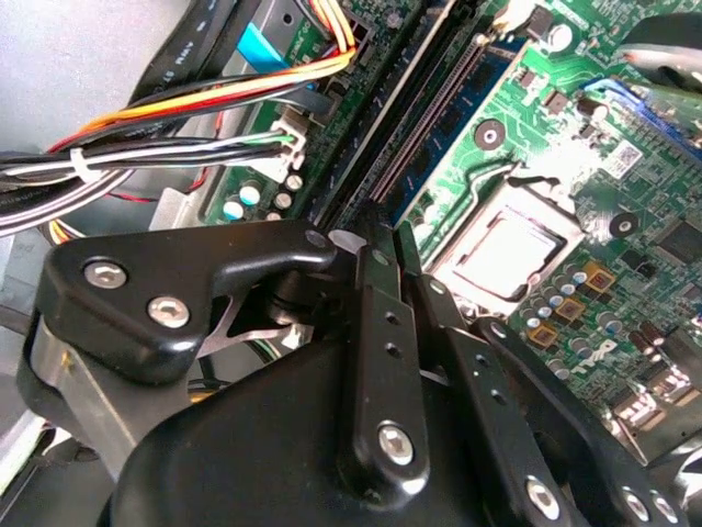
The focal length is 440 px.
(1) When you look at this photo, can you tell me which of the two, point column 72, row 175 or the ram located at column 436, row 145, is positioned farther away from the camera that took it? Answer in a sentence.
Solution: The ram located at column 436, row 145 is more distant.
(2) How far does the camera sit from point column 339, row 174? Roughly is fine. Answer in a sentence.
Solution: It's about 16 centimetres away.
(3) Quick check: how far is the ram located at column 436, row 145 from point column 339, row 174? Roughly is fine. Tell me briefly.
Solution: Around 4 centimetres, point to point.
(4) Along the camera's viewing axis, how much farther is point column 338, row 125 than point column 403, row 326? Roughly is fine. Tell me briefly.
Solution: Looks like 6 centimetres.
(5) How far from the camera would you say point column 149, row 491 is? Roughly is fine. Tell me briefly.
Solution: About 5 centimetres from the camera.
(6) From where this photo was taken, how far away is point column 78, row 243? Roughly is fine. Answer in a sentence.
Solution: I'd estimate 8 centimetres.
